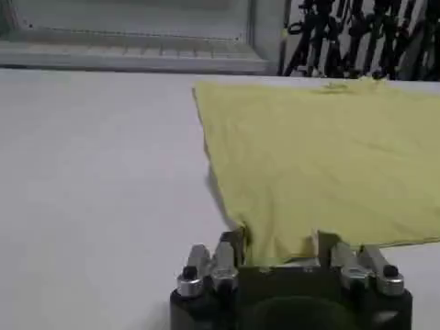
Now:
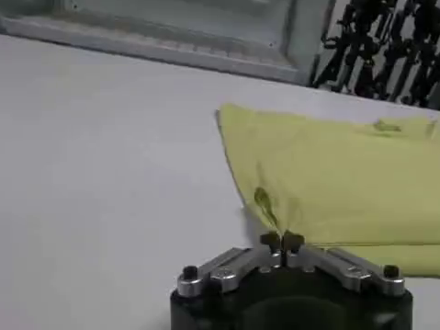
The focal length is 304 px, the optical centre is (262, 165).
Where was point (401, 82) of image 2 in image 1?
[369, 57]
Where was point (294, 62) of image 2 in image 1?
[262, 52]
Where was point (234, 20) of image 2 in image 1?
[197, 19]
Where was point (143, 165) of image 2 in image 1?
[126, 175]
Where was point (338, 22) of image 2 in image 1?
[300, 6]
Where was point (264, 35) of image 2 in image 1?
[228, 29]
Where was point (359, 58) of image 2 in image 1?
[325, 39]
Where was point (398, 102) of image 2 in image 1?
[369, 78]
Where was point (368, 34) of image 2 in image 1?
[331, 14]
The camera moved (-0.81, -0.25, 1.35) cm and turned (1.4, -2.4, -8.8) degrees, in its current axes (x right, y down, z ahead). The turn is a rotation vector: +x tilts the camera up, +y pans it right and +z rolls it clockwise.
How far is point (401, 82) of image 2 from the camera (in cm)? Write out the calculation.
Match in image 1: (369, 57)
Lens distortion: small
Without the rotation = (369, 57) rotated by (-1.4, 2.4, 8.8) degrees = (398, 82)
Parallax in x = 398 − 401 = -3 px, too small to triangulate
Depth ≈ 127.4 cm
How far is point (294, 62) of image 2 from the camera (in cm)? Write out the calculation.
Match in image 1: (262, 52)
Lens distortion: small
Without the rotation = (262, 52) rotated by (-1.4, 2.4, 8.8) degrees = (291, 62)
Parallax in x = 291 − 294 = -3 px, too small to triangulate
Depth ≈ 110.6 cm
